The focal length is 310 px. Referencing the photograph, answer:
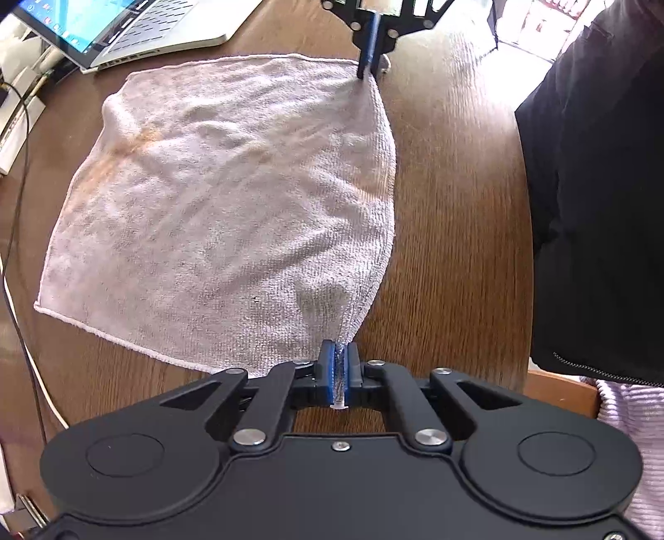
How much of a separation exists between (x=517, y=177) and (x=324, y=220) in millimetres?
166

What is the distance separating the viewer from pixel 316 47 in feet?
0.827

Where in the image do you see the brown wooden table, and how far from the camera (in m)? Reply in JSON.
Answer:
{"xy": [452, 207], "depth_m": 0.210}

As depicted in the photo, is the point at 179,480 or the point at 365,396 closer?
the point at 179,480

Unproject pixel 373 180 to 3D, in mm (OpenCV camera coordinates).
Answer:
(25, -67, 211)

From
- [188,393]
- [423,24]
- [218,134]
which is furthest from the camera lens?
[218,134]

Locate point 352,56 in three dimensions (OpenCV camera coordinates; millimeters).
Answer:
(14, -213, 249)

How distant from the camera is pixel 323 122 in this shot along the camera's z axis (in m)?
0.225

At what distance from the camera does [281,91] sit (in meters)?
0.234

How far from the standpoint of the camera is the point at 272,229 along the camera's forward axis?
0.201 meters

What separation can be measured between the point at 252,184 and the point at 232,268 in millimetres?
62

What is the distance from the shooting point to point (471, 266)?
0.200 m

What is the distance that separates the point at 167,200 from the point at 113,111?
0.503 feet

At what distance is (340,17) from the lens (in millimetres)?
183

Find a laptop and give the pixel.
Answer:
(124, 29)

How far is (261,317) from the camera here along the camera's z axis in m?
0.186

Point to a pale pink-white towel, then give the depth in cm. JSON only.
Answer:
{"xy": [232, 200], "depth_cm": 20.6}

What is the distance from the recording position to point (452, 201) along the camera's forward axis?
0.212 meters

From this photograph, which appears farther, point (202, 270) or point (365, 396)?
point (202, 270)

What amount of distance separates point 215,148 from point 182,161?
1.14 inches
